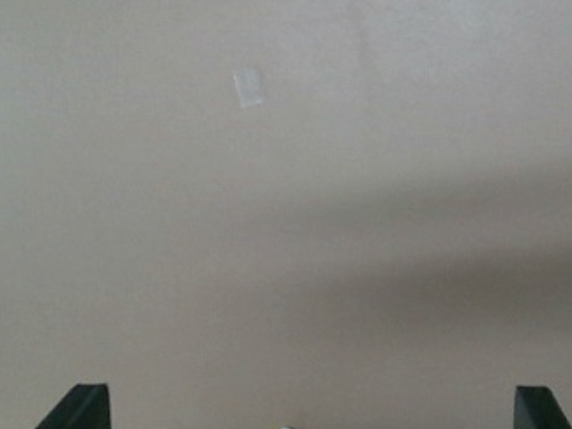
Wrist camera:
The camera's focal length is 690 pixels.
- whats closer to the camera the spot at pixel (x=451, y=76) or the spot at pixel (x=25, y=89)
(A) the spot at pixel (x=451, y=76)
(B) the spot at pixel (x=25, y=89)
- A
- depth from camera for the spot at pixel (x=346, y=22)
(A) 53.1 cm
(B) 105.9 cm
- A
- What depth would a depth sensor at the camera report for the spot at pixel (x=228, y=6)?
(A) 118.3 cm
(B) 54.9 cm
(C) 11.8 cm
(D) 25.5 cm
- B
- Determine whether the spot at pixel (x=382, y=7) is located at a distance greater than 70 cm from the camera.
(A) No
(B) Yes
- A
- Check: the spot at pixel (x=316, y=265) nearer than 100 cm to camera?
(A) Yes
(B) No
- A
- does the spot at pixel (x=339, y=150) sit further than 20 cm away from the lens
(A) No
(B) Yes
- B
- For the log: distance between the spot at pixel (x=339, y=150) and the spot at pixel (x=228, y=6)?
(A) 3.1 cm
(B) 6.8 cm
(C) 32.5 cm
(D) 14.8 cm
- D
